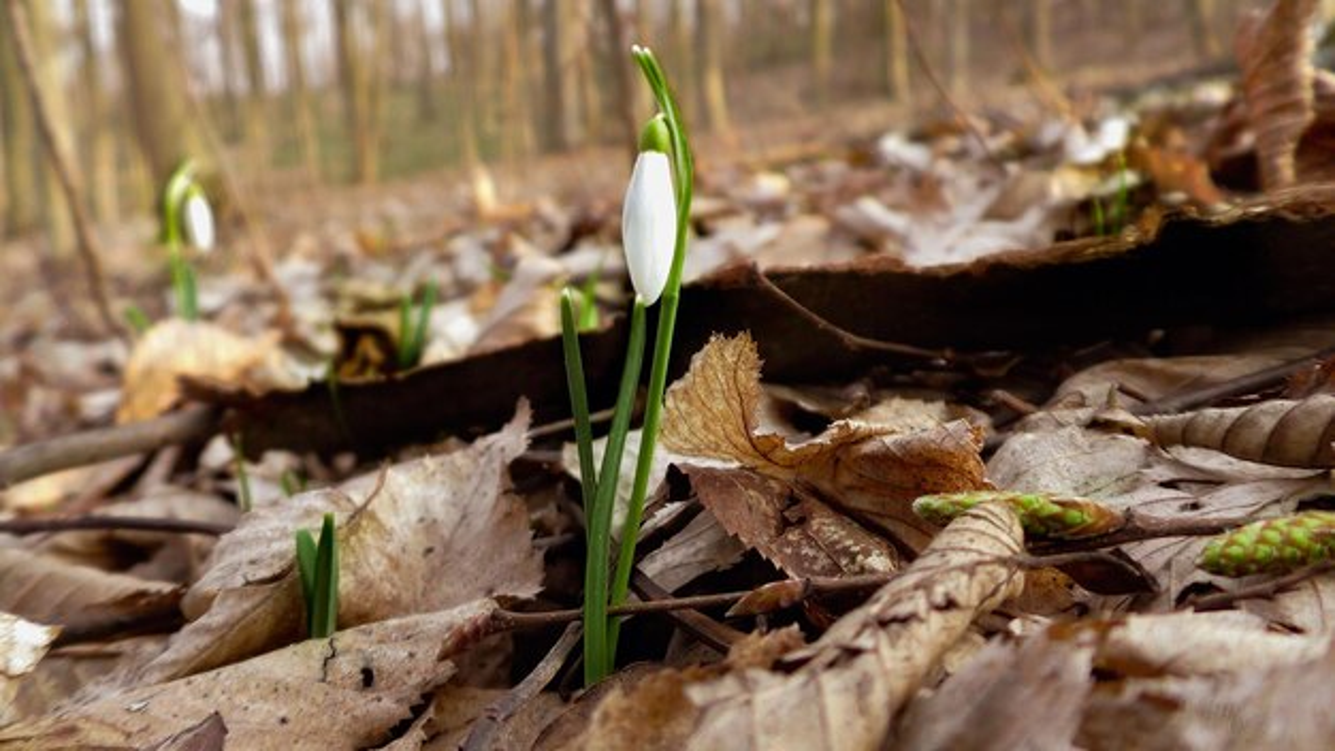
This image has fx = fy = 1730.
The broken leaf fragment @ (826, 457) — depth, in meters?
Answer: about 0.275 m
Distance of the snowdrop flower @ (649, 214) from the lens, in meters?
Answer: about 0.233 m
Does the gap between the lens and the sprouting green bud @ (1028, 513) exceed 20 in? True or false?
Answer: false
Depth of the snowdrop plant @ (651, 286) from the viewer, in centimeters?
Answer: about 23.5 cm
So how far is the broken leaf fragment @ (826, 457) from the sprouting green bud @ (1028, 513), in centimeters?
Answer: about 4.4 cm
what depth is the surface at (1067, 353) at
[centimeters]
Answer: about 33.4 cm
